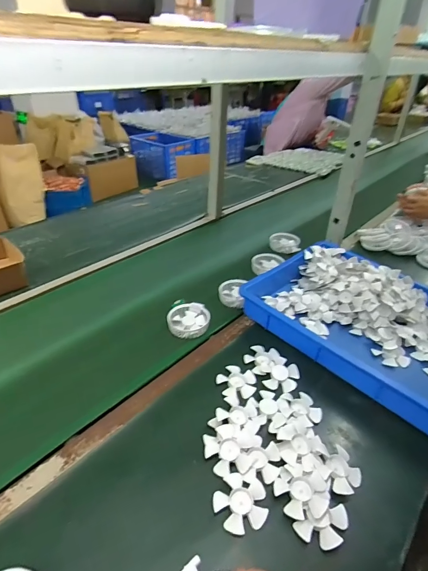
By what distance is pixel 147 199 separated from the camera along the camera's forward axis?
141.5 cm

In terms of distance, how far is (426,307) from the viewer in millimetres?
784

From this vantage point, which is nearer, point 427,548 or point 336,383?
point 336,383

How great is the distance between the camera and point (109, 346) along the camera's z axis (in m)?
0.761

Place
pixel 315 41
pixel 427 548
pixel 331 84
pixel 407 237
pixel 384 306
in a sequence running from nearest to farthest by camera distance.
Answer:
pixel 315 41 → pixel 384 306 → pixel 427 548 → pixel 407 237 → pixel 331 84

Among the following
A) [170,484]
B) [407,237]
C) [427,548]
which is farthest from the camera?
[407,237]

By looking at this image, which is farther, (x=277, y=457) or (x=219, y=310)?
(x=219, y=310)

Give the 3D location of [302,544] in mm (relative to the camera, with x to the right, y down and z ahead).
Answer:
(113, 329, 425)

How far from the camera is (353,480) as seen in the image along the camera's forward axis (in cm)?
49.1

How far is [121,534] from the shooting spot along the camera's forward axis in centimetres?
44.4

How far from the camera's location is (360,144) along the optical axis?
35.30 inches

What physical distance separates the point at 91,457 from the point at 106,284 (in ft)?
1.441

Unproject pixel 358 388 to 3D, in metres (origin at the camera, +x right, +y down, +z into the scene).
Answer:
(0.269, 0.192, 0.623)

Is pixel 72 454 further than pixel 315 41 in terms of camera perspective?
No

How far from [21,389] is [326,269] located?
751 mm

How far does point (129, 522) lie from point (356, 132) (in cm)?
97.6

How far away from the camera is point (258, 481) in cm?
48.1

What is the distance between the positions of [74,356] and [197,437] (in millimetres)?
374

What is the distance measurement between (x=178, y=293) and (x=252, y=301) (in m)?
0.222

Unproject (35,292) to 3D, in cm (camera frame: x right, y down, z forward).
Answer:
(-42.8, 1.7, 80.3)

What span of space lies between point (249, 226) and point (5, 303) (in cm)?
80.5

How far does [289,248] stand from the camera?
1091mm

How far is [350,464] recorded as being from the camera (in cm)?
50.9
